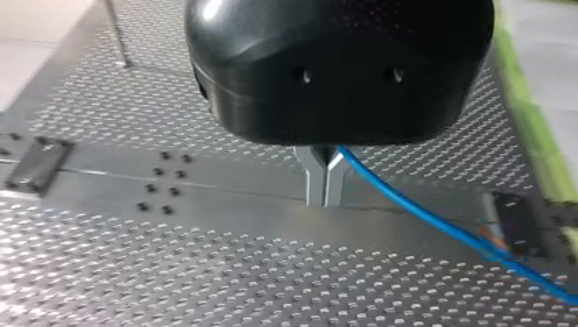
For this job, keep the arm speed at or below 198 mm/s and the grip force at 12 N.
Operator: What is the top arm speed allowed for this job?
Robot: 198 mm/s
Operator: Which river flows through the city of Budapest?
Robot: The Danube flows through Budapest.
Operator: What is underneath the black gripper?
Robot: A grey metal surface with a pattern of small marks is under the gripper.
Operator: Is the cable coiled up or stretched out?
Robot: The cable is stretched out.
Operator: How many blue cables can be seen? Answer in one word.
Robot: One
Operator: How far apart are the dark mount @ (522, 215) and pixel (112, 71) in real space, point to point? Round it. Tell me briefly.
Robot: ~0.66 m
Operator: closer one? the dark mount @ (522, 215) / pixel (59, 29)
Tell me briefly.
Robot: The dark mount @ (522, 215).
